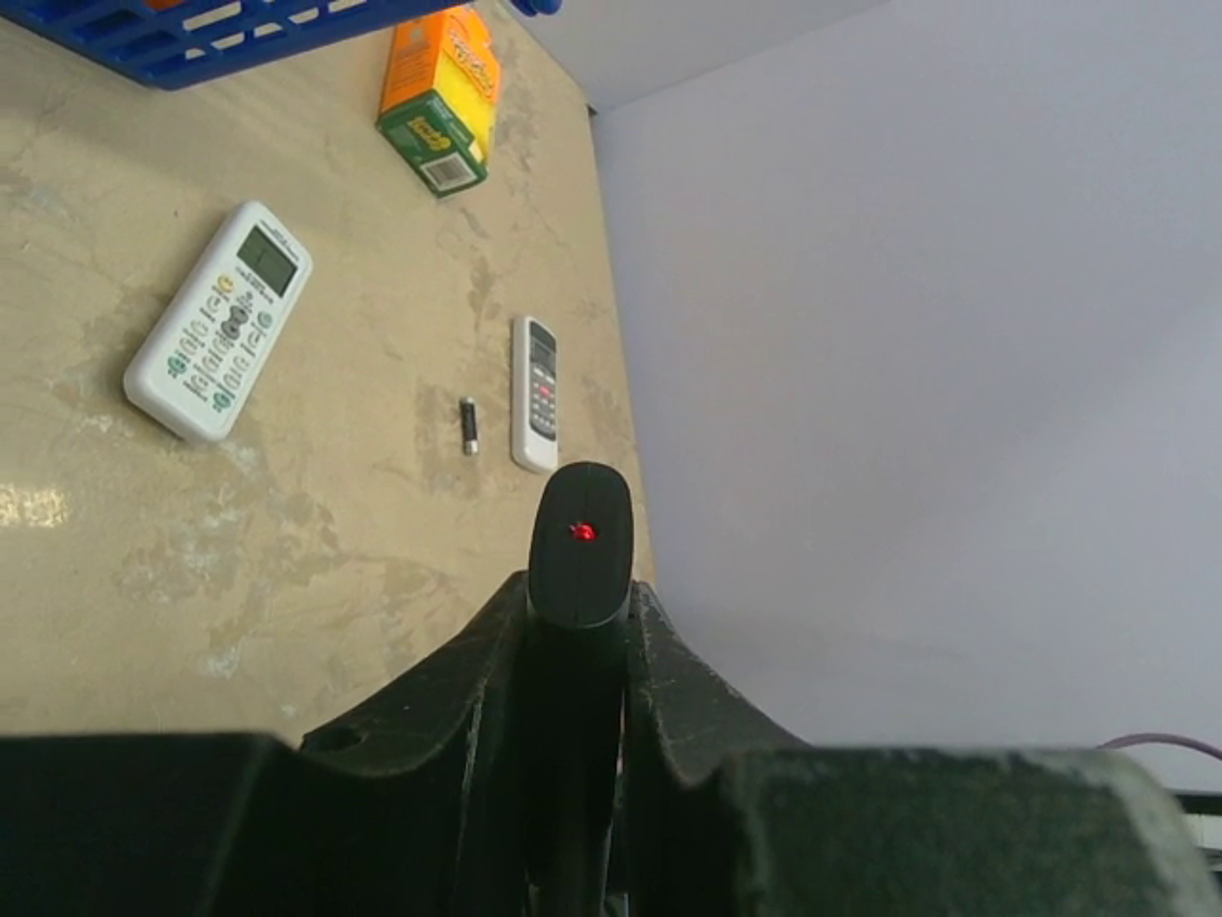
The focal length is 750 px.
### Of the statements the white screen remote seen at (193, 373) is nearer or the remote control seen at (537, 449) is nearer, regarding closeness to the lens, which one holds?
The white screen remote is nearer.

### Sorting detections by x descending, would the white screen remote come after or before an object sitting exactly at the image centre?
After.

### Which way, right or left, should you tell someone standing in front of the camera and facing it to turn so the white screen remote is straight ahead?
Right.

### Which of the remote control or the white screen remote could a straight wire from the camera reach using the shorter length?
The white screen remote.

